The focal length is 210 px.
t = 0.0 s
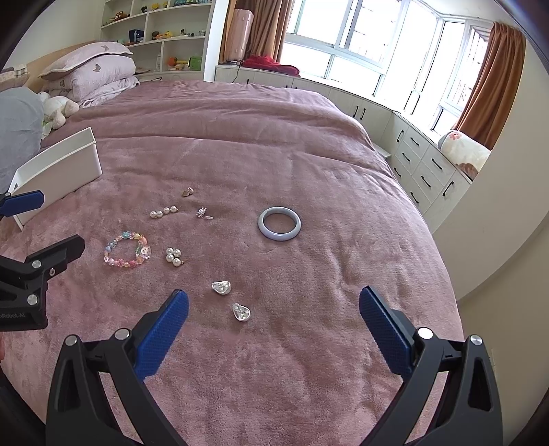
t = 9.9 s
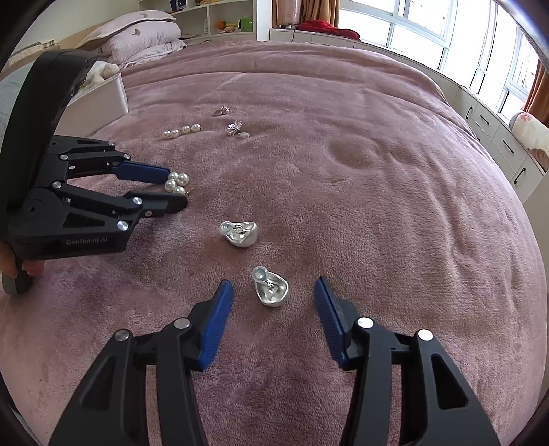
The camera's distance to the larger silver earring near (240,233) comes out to 0.136 m.
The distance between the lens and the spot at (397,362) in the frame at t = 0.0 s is 0.061 m.
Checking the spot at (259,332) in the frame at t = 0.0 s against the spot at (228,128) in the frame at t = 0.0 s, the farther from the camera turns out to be the spot at (228,128) in the frame at t = 0.0 s.
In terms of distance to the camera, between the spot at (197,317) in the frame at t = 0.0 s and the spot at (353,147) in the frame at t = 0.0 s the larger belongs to the spot at (353,147) in the frame at t = 0.0 s.
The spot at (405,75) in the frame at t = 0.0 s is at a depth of 1.773 m.
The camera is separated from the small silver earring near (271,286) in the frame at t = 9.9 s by 0.119 m.
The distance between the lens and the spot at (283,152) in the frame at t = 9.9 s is 0.195 m.
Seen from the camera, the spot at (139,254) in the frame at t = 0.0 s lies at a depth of 0.265 m.
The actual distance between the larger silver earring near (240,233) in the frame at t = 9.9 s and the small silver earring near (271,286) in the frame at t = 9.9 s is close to 0.040 m.
